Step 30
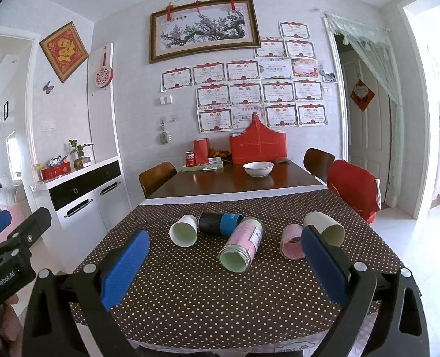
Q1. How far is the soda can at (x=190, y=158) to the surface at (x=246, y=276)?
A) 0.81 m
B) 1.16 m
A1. B

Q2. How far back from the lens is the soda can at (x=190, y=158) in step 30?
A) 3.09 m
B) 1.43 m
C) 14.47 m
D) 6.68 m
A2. B

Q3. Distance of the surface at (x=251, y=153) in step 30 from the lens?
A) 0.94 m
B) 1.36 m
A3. B

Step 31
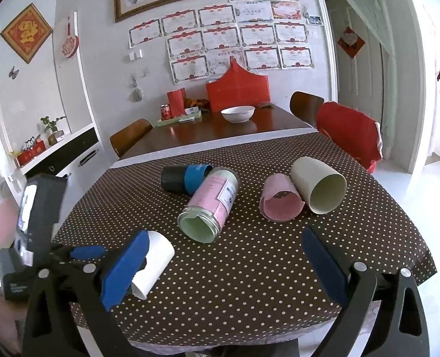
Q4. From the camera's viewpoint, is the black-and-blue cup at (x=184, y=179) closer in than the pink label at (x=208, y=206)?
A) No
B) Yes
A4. A

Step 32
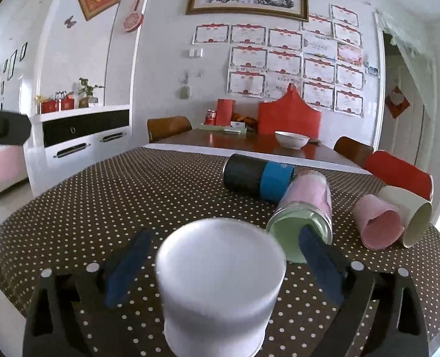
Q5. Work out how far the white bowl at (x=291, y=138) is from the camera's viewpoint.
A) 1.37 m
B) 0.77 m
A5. B

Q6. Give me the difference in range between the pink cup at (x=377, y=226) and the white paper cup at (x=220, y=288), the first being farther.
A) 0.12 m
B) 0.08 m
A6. A

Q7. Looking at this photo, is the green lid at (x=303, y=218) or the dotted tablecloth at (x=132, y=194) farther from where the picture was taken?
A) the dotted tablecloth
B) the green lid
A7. A

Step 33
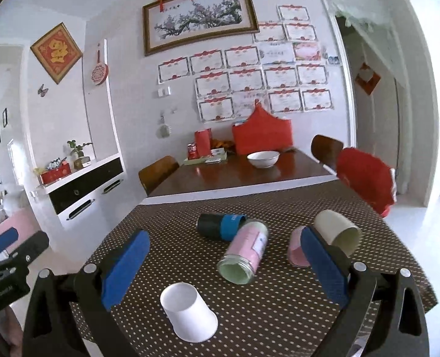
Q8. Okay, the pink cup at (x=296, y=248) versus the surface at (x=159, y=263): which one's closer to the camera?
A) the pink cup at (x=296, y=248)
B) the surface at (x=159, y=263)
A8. A

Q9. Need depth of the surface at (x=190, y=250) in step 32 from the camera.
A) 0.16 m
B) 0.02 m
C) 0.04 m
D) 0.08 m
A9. D

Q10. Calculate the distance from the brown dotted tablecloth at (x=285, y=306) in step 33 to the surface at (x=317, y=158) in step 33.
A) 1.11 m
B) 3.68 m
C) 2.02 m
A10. A

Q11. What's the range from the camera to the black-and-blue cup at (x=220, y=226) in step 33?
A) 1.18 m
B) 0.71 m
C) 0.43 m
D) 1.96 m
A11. C

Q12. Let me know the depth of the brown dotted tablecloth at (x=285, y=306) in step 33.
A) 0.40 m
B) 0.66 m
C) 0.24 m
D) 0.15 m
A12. C

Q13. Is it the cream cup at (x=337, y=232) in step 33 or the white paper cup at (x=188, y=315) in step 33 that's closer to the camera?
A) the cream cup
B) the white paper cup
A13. B

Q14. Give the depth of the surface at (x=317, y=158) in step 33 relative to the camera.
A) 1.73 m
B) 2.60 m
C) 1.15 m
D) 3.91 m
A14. C

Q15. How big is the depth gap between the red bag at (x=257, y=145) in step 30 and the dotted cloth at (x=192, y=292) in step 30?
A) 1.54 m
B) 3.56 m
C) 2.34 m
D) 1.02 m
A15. D

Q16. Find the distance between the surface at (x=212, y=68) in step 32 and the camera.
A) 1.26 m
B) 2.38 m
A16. A

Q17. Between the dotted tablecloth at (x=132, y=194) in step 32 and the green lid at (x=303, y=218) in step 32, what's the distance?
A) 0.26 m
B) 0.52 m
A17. A

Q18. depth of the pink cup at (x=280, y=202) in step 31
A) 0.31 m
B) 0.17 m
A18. A

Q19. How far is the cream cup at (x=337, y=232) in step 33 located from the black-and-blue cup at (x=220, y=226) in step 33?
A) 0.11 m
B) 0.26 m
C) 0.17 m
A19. B

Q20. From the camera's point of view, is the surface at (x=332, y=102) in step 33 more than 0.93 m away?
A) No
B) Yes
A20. B

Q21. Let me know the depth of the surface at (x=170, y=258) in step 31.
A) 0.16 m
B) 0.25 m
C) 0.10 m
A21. B

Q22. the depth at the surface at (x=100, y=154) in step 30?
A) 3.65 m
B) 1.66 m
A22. B

